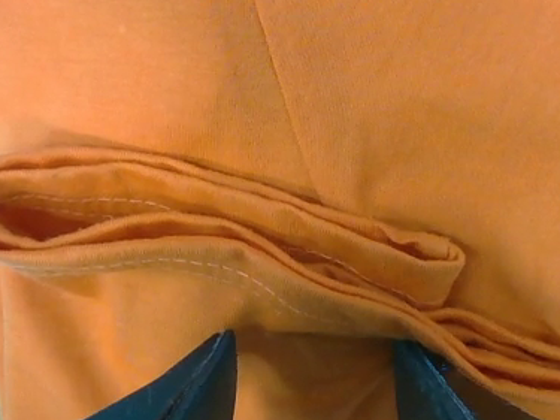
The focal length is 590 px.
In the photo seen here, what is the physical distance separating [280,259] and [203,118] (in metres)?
0.039

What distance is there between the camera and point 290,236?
143 millimetres

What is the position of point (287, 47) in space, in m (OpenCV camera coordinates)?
(0.002, -0.037, 0.138)

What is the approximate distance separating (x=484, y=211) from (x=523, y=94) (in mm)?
26

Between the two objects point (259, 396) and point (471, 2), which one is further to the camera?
point (259, 396)

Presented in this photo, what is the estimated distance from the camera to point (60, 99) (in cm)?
15.6

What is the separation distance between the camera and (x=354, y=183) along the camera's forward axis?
0.457 feet

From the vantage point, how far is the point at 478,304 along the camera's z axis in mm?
139

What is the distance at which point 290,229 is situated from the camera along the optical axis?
142 mm

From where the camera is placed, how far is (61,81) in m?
0.155

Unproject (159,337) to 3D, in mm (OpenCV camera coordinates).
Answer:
(-33, 34, 159)

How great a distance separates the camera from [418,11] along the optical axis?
129 millimetres

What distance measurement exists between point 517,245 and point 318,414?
69mm

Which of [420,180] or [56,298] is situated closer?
[420,180]

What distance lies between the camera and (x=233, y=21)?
142mm

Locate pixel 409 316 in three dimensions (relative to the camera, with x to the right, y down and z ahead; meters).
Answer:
(0.031, 0.025, 0.136)

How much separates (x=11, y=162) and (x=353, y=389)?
107 millimetres

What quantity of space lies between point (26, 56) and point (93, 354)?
0.082 metres

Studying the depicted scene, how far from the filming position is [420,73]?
131 millimetres

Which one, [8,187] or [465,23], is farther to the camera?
[8,187]

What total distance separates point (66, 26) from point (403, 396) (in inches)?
4.77
